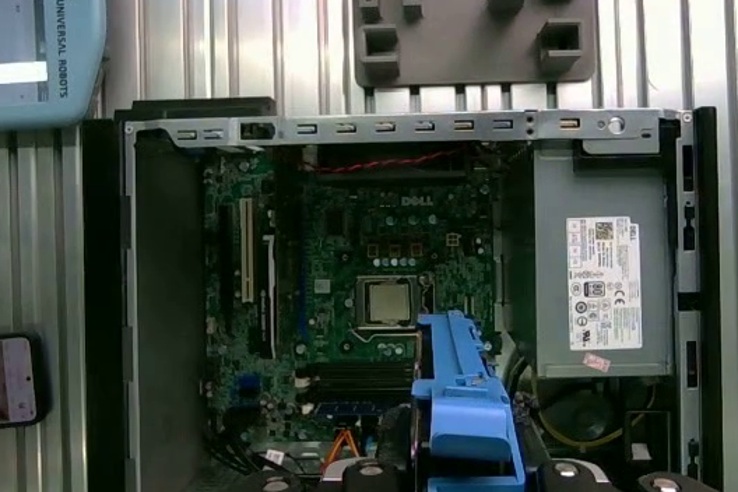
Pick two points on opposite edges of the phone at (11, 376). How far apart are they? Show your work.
True span ≈ 7.8 cm
Edge pixels: (11, 334), (11, 425)
Span in the image = 425 − 334 = 91 px
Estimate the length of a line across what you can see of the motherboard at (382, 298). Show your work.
True span ≈ 24.4 cm
Edge pixels: (205, 300), (494, 298)
Span in the image = √((494 − 205)² + (300 − 298)²) = 289 px
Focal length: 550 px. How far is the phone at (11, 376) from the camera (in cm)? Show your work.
Distance = focal length × true span ÷ span in the image = 550 × 7.8 ÷ 91 = 47.1 cm
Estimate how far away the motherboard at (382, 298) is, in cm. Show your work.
Distance = focal length × true span ÷ span in the image = 550 × 24.4 ÷ 289 = 46.4 cm
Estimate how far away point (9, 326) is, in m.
0.484
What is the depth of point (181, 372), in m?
0.401
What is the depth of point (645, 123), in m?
0.310
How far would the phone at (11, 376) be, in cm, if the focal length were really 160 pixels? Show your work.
Distance = focal length × true span ÷ span in the image = 160 × 7.8 ÷ 91 = 13.7 cm
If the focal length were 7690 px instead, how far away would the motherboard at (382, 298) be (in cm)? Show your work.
Distance = focal length × true span ÷ span in the image = 7690 × 24.4 ÷ 289 = 649.3 cm
